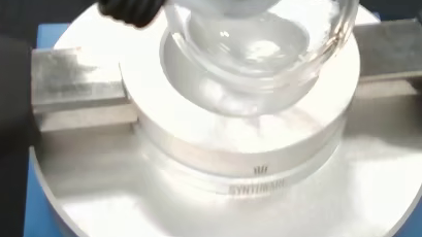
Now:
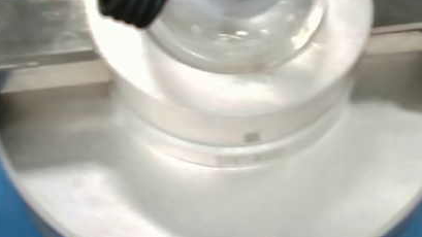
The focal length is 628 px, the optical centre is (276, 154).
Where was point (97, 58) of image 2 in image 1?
[128, 102]
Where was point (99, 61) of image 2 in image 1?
[130, 105]
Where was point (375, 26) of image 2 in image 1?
[362, 75]
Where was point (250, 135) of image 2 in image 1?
[258, 168]
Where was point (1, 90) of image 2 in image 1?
[44, 128]
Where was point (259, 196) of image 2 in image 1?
[266, 219]
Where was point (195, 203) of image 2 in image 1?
[211, 225]
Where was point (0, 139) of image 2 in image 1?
[40, 170]
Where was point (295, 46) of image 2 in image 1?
[296, 94]
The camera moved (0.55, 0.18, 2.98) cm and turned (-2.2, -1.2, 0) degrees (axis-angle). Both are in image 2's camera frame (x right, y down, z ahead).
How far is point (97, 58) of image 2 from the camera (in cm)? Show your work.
Match in image 1: (128, 102)
Lens distortion: small
Corrected for the turn = (128, 102) rotated by (2.2, 1.2, 0) degrees = (141, 78)
Parallax in x = 141 − 97 = 44 px
Pixels from centre = 141 − 276 = -135 px
Depth = (focal length × move right − pixels from centre × move ahead) / parallax = (628 × 0.55 − (-135) × 2.98) / 44 = (345.4 − (-402.3)) / 44 = 747.7 / 44 = 17.0 cm
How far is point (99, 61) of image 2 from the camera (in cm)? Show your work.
Match in image 1: (130, 105)
Lens distortion: small
Corrected for the turn = (130, 105) rotated by (2.2, 1.2, 0) degrees = (143, 81)
Parallax in x = 143 − 99 = 44 px
Pixels from centre = 143 − 276 = -133 px
Depth = (focal length × move right − pixels from centre × move ahead) / parallax = (628 × 0.55 − (-133) × 2.98) / 44 = (345.4 − (-396.34)) / 44 = 741.74 / 44 = 16.9 cm
